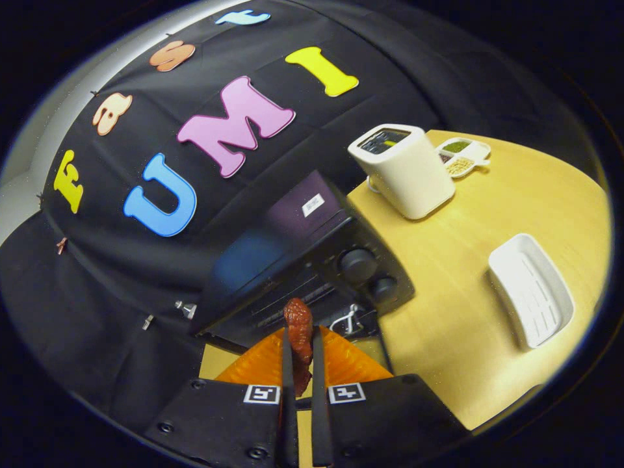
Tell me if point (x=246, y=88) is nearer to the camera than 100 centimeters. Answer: yep
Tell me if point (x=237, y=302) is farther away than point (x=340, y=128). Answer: nope
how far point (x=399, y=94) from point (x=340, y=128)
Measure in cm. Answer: The Euclidean distance from point (x=399, y=94) to point (x=340, y=128) measures 36.1 centimeters.
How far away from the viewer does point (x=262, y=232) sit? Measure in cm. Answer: Point (x=262, y=232) has a depth from the camera of 33.3 centimeters.
